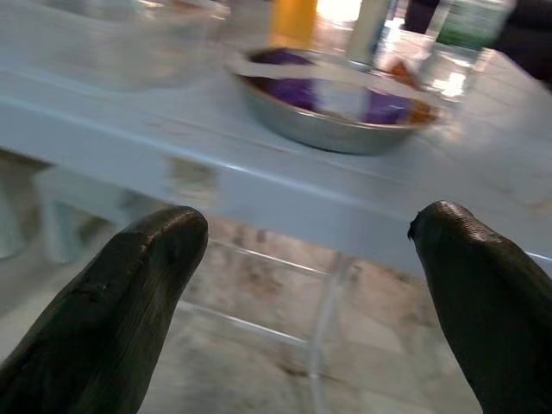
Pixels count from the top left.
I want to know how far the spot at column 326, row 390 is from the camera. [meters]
I'd say 0.868 m.
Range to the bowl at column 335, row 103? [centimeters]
I'd say 24.1 cm.
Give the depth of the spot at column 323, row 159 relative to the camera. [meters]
Roughly 0.220 m from the viewpoint.
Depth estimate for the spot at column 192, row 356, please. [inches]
Estimated at 34.8 in.
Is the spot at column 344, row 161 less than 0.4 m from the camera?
Yep.
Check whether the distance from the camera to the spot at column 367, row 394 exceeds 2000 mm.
Nope.
